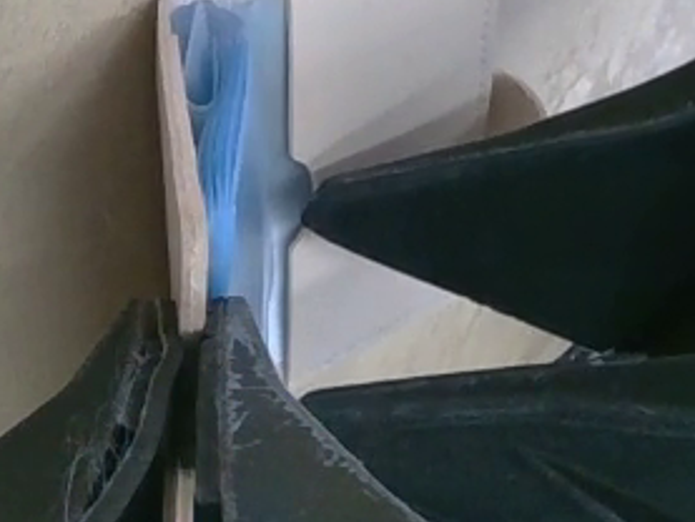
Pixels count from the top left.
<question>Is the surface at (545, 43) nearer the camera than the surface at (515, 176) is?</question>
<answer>no</answer>
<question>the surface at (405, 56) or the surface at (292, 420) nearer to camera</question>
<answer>surface at (292, 420)</answer>
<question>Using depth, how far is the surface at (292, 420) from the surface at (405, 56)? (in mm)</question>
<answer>144</answer>
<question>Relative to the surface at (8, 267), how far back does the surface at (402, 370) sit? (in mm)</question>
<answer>154</answer>
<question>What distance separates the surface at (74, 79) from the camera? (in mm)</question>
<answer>173</answer>
